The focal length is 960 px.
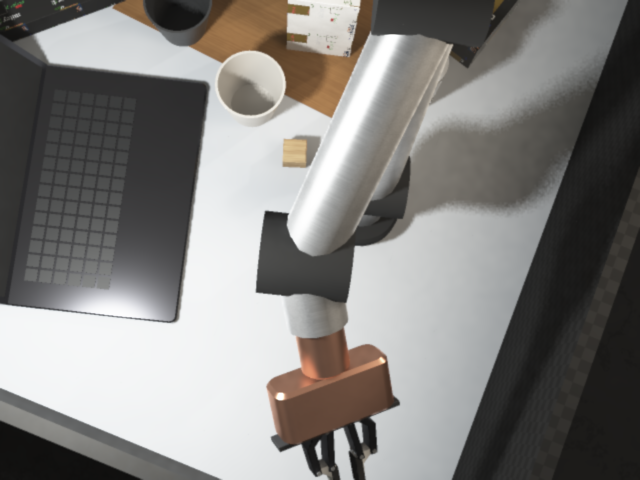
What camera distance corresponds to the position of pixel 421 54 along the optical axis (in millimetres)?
736

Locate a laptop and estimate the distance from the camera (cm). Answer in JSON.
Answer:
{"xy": [95, 187], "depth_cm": 128.8}

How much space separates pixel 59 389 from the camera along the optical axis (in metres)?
1.25

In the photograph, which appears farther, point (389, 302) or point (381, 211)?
point (389, 302)

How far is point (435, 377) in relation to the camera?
1277 mm

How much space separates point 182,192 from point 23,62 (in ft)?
0.88

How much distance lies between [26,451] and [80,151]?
2.924ft

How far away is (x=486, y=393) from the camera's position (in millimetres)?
1256

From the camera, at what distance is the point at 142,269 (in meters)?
1.27

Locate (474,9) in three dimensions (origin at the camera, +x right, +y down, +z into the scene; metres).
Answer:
(0.113, -0.168, 0.702)

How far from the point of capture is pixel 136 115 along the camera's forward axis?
130.8 centimetres

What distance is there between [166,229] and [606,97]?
0.60 m

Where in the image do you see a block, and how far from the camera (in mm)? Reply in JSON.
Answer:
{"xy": [294, 153], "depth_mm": 1288}

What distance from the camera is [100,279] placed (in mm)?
1267

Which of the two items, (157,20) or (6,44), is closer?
(6,44)

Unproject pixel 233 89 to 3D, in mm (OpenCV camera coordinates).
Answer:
(-118, -206, 1317)

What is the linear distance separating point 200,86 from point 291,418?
572 millimetres

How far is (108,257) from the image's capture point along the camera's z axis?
127.2 centimetres
